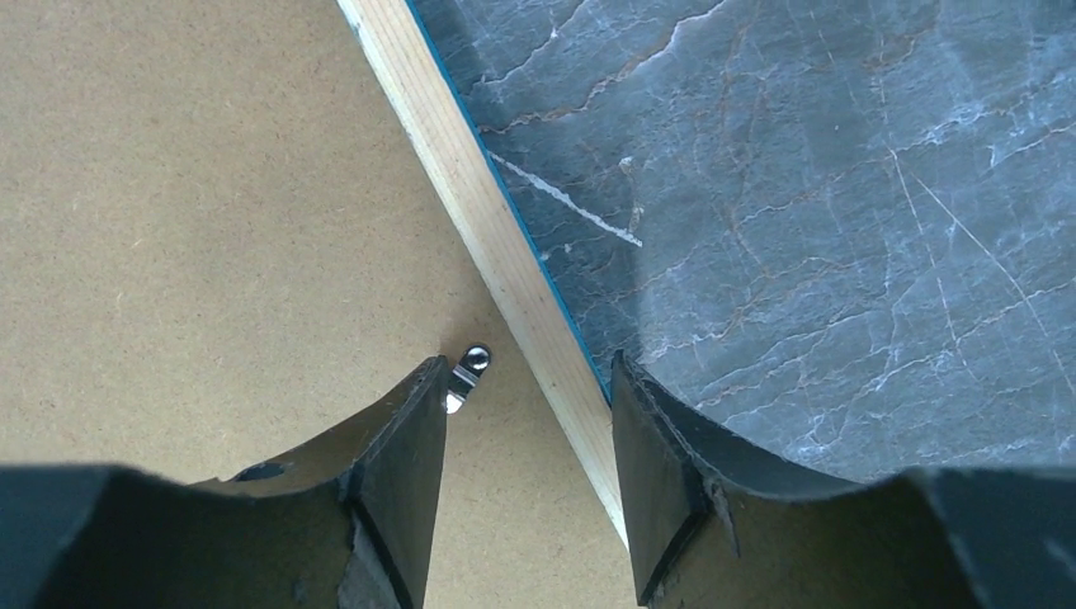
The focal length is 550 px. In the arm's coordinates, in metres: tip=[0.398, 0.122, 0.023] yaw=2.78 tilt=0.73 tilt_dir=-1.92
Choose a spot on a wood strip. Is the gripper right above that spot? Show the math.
Wood strip: at (551, 336)
Spot straight below the gripper: (529, 362)
Offset right in the picture ≈ 0.006 m
Offset up in the picture ≈ 0.008 m
Picture right, in the arm's axes = (cos(yaw), sin(yaw)) = (cos(2.78), sin(2.78)) = (-0.935, 0.354)
Picture up, in the arm's axes = (-sin(yaw), cos(yaw)) = (-0.354, -0.935)
Move = offset right * picture right + offset up * picture up = 0.006 * (-0.935, 0.354) + 0.008 * (-0.354, -0.935) = (-0.008, -0.005) m
Target = tip + move = (0.398, 0.122) + (-0.008, -0.005) = (0.390, 0.117) m
Distance to move = sqrt((-0.008)^2 + (-0.005)^2) = 0.009 m
Lined up (within 0.02 m)? 0.009 < 0.02, so yes
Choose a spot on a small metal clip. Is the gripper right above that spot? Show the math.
Small metal clip: at (476, 358)
Spot straight below the gripper: (529, 362)
Offset right in the picture ≈ -0.015 m
Offset up in the picture ≈ 0.001 m
Picture right, in the arm's axes = (cos(yaw), sin(yaw)) = (cos(2.78), sin(2.78)) = (-0.935, 0.354)
Picture up, in the arm's axes = (-sin(yaw), cos(yaw)) = (-0.354, -0.935)
Move = offset right * picture right + offset up * picture up = -0.015 * (-0.935, 0.354) + 0.001 * (-0.354, -0.935) = (0.014, -0.006) m
Target = tip + move = (0.398, 0.122) + (0.014, -0.006) = (0.412, 0.116) m
Distance to move = sqrt(0.014^2 + (-0.006)^2) = 0.015 m
Lined up (within 0.02 m)? 0.015 < 0.02, so yes
